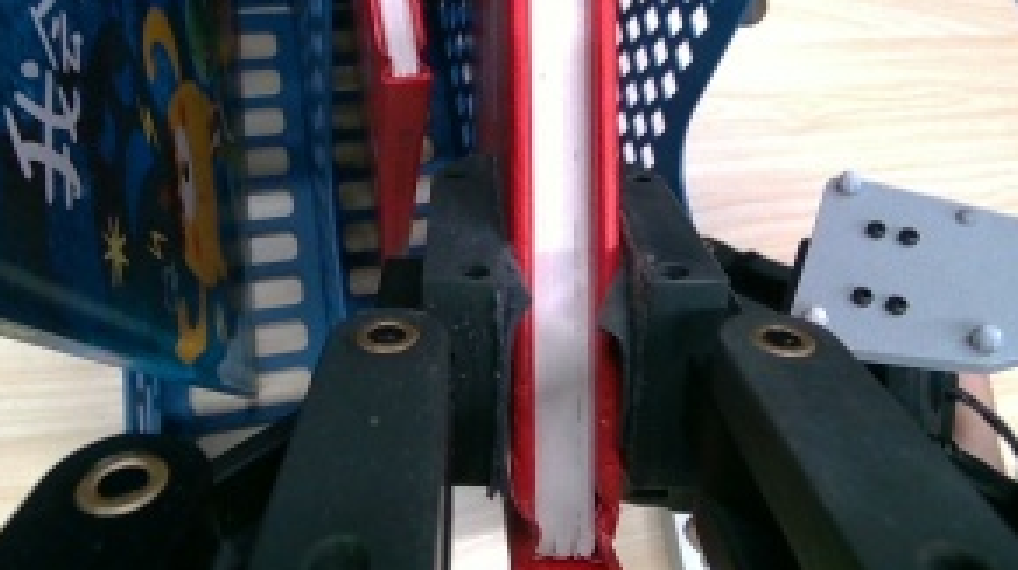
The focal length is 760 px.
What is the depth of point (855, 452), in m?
0.059
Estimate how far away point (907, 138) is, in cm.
51.6
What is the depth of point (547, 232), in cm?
8.9
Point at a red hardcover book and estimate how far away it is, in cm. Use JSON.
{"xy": [547, 106], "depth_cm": 9.0}
